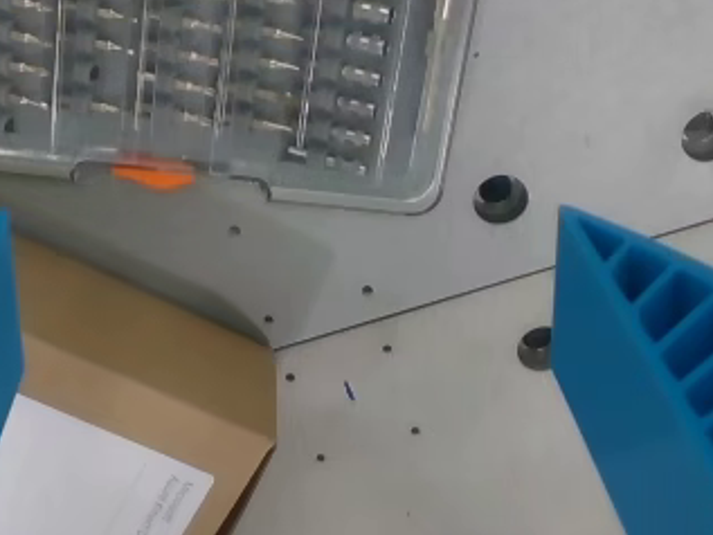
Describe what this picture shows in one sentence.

Blue gripper fingers frame a grey metal surface with holes in it, where a clear case of small metal parts and a brown cardboard package with a white label are lying.

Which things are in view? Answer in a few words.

clear parts case, brown package, white label, blue gripper fingers, grey metal surface

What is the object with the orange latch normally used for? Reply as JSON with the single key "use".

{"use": "storing and organizing small metal parts or bits"}

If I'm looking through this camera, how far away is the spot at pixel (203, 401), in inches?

16.7 inches.

